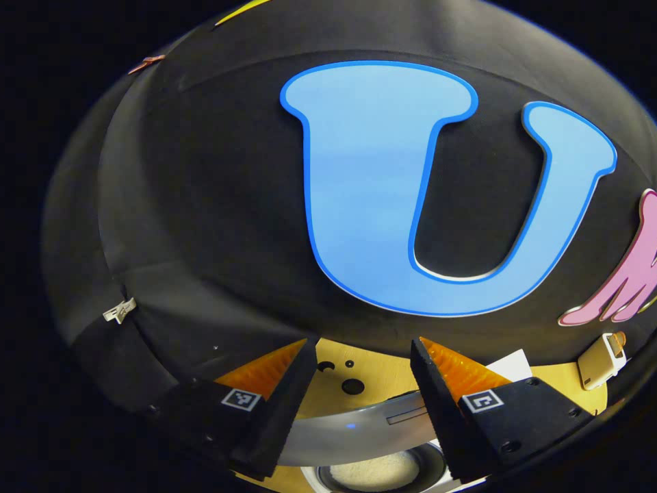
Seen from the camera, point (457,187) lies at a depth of 168 mm.
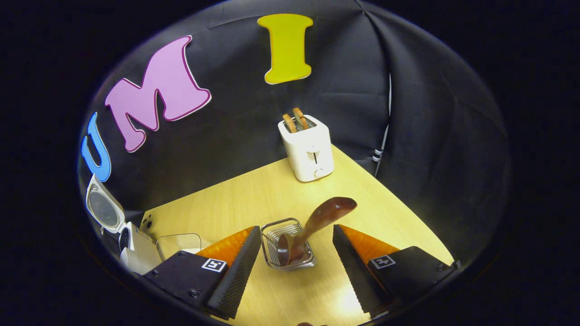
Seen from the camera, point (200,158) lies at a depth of 447 mm.
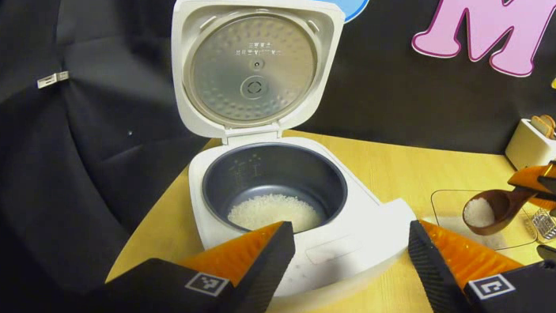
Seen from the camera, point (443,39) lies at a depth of 385 mm.
